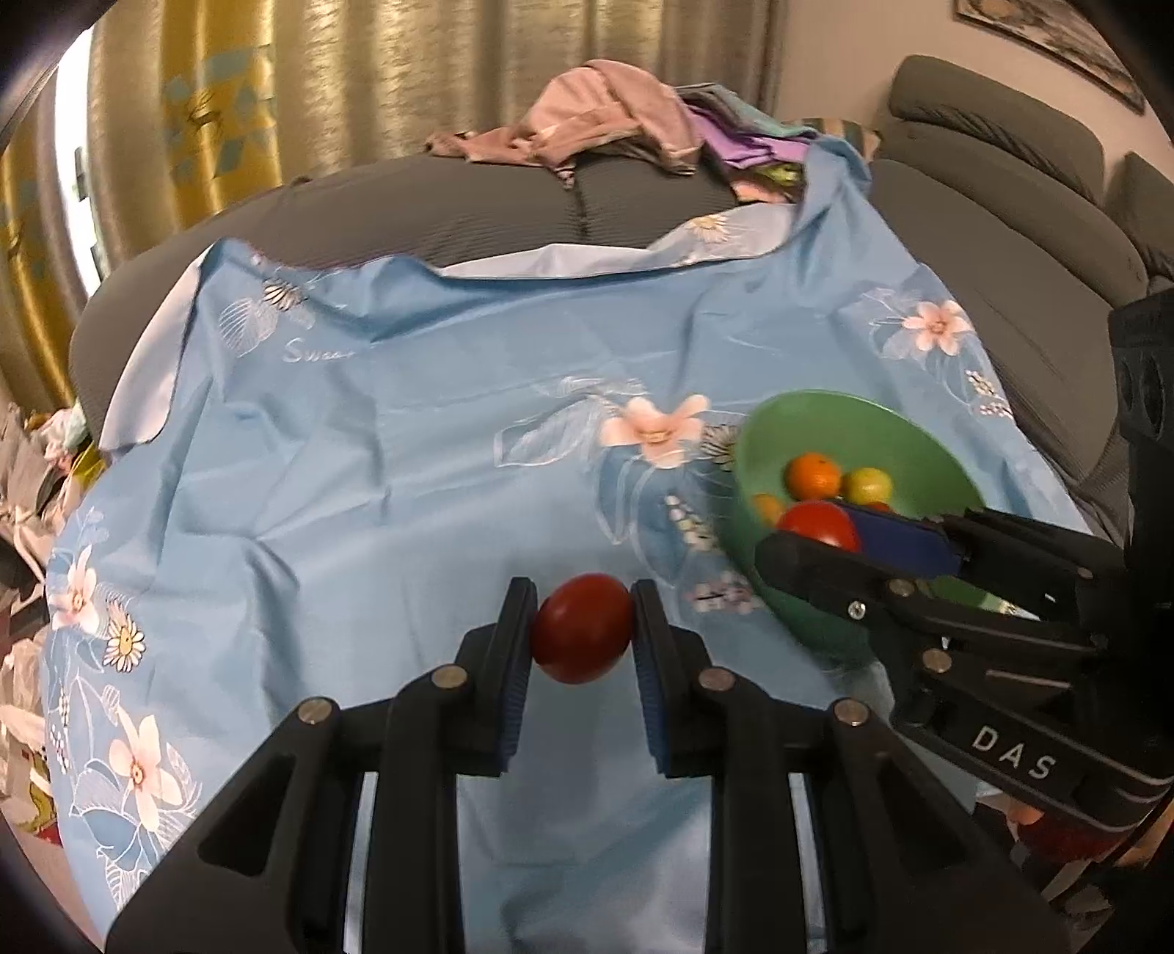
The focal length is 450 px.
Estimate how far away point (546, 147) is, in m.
0.481
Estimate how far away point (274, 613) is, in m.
0.225
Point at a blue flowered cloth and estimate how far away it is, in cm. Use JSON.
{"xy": [332, 485], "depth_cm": 28.5}
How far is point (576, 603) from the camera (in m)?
0.102
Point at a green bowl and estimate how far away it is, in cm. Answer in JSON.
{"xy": [845, 428], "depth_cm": 31.7}
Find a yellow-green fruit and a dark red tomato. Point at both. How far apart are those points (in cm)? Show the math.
Yellow-green fruit: pixel (866, 485), depth ~ 30.5 cm
Dark red tomato: pixel (580, 634), depth ~ 9.9 cm
Difference in the image plane ~ 22.2 cm
Depth difference = 30.5 - 9.9 = 20.6 cm
Total distance = sqrt(difference in the image plane**2 + depth difference**2) = sqrt(22.2**2 + 20.6**2) = 30.3 cm
